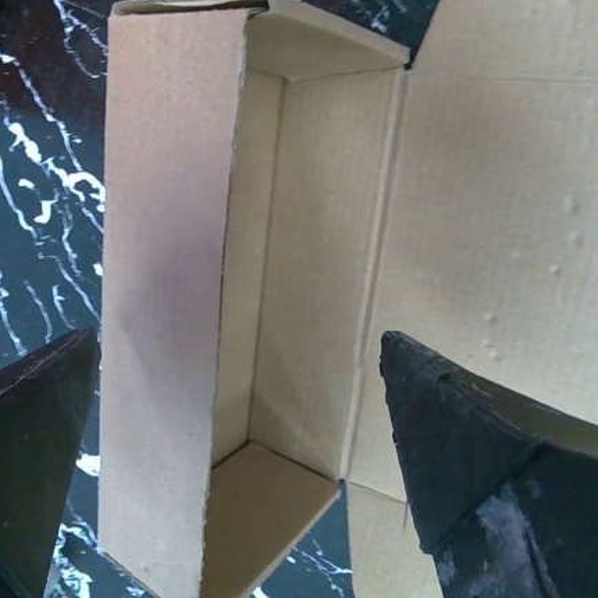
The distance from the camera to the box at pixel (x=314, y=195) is 222 millimeters.
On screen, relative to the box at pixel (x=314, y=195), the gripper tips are lower.
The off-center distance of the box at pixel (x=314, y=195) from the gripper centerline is 30 millimeters to the right.
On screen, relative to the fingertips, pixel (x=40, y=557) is lower.
